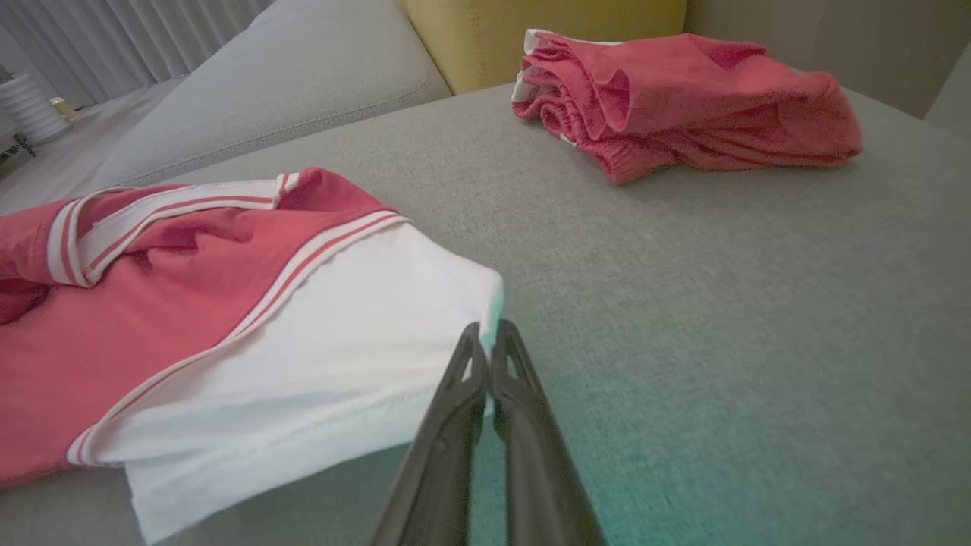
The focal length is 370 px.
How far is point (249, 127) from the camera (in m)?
0.51
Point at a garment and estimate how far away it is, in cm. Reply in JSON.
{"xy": [676, 99], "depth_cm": 16.3}
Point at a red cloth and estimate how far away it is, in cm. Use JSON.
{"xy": [92, 338], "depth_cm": 16.5}
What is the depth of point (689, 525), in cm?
10.9
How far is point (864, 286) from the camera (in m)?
0.15
